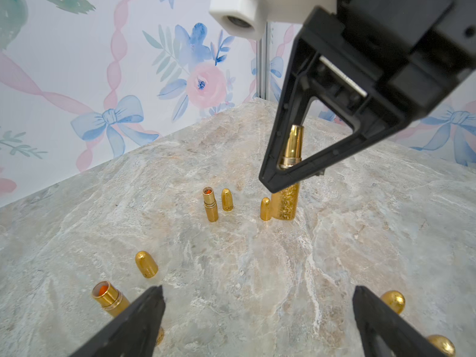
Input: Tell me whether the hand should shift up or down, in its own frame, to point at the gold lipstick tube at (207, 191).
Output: It's down in the gripper's frame.
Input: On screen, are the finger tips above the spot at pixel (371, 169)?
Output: No.
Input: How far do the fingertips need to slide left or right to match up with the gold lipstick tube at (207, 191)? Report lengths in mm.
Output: Looks like 80 mm left.
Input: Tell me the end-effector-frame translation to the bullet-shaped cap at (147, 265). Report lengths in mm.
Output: It's 144 mm left, 125 mm down and 125 mm forward.
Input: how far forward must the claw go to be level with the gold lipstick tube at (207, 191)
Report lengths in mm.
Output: 210 mm in the pointing direction.
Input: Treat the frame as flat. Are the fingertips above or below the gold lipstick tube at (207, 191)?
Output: In the frame, the fingertips are below the gold lipstick tube at (207, 191).
